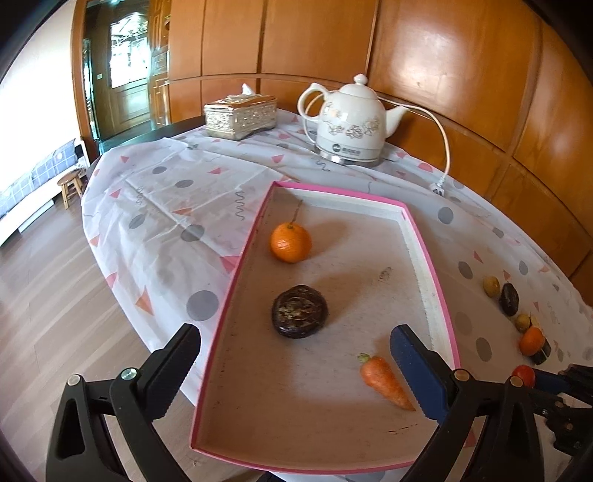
The tissue box at column 233, row 118 is how far from the dark round fruit at column 299, row 312?
A: 0.061 meters
B: 0.121 meters
C: 0.244 meters
D: 0.489 meters
D

What's the dark round fruit at column 299, row 312's width?
A: 0.022 meters
B: 0.045 meters
C: 0.092 meters
D: 0.191 meters
B

Which one's nearer, the dark round fruit at column 299, row 312 or the white kettle?
A: the dark round fruit
B: the white kettle
A

Distance of the pink-rimmed tray at column 281, row 404 relative to the white kettle at column 353, row 121?
A: 0.299 meters
B: 0.132 meters
C: 0.450 meters
D: 0.199 meters
C

